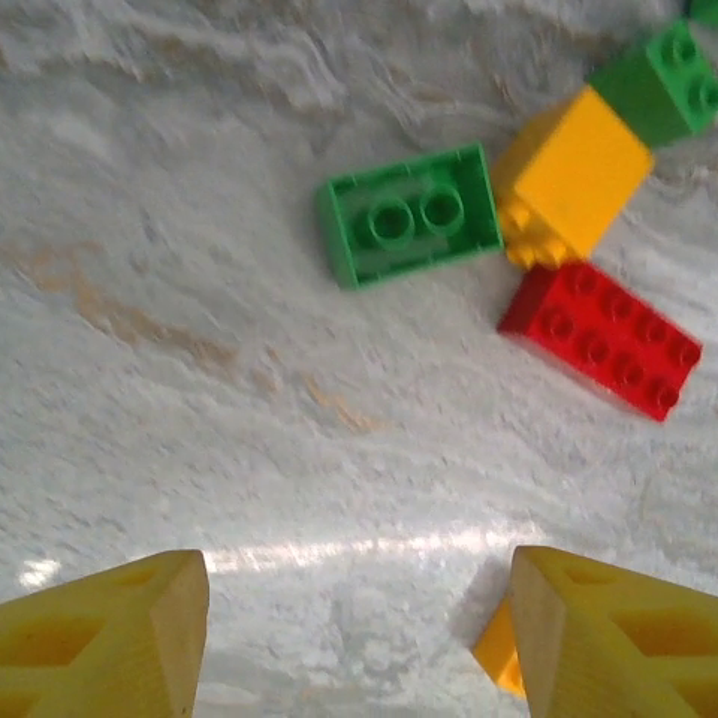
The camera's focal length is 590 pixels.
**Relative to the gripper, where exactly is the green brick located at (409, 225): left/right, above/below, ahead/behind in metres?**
Shift 0.01 m to the right, 0.03 m up and 0.10 m forward.

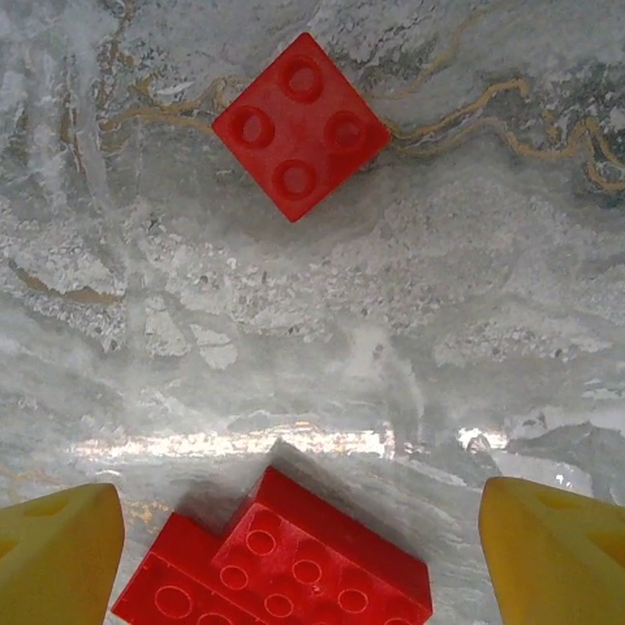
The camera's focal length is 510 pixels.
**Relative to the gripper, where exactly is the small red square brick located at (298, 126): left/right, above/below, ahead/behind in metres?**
Shift 0.00 m to the left, 0.06 m up and 0.06 m forward.

